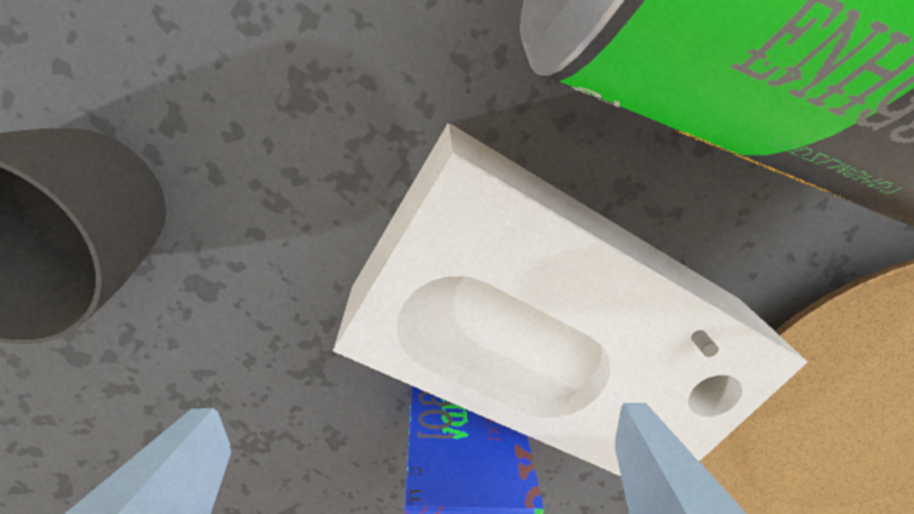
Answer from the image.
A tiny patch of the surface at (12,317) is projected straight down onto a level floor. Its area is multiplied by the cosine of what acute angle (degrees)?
88 degrees.

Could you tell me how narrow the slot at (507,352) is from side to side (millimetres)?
29 millimeters.

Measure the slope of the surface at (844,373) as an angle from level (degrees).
0 degrees.

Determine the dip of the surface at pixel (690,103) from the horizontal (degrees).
61 degrees.

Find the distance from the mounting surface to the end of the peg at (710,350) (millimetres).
6 millimeters.

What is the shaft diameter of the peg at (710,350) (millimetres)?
4 millimeters.

